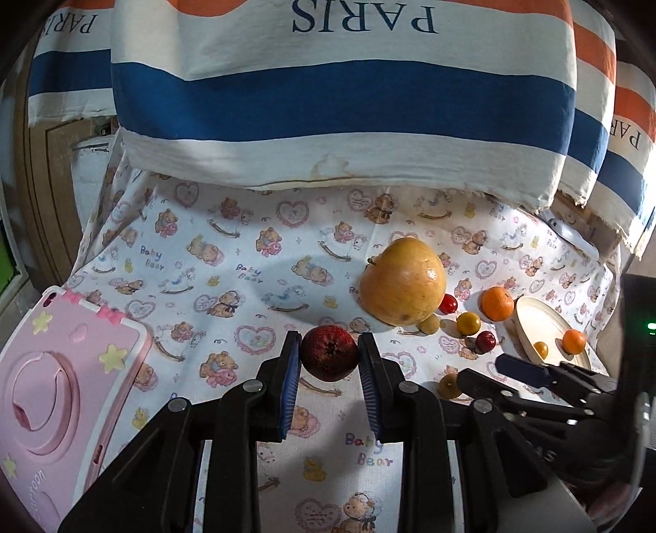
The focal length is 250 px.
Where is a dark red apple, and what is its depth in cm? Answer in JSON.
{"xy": [330, 358], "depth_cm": 10.5}
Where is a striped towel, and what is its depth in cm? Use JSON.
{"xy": [340, 99], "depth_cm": 15.9}
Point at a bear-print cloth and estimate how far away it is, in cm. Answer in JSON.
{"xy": [230, 263], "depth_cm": 27.9}
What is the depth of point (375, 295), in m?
0.21
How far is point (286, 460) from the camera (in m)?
0.13
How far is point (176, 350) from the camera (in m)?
0.18
